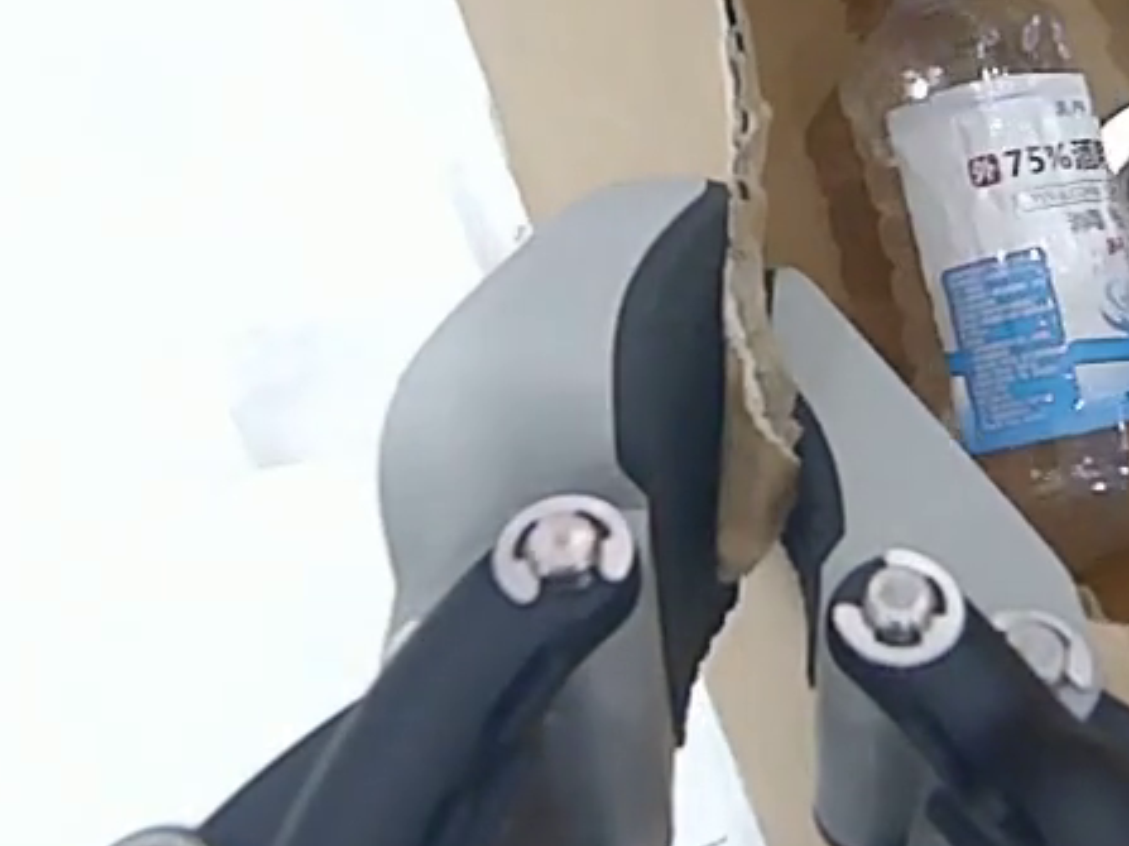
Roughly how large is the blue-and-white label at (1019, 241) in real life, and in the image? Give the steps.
Real size ≈ 9.3 cm
Opposite edges: (979, 86), (1070, 435)
Apparent size = √((1070 − 979)² + (435 − 86)²) = 361 px
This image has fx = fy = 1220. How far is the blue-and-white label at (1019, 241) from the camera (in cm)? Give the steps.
Depth = focal length × real size / apparent size = 1220 × 9.3 / 361 = 31.4 cm
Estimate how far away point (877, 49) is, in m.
0.337
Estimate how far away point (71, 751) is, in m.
0.396
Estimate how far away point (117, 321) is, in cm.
40.1
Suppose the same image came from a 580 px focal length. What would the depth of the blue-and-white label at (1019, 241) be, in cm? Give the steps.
Depth = focal length × real size / apparent size = 580 × 9.3 / 361 = 14.9 cm
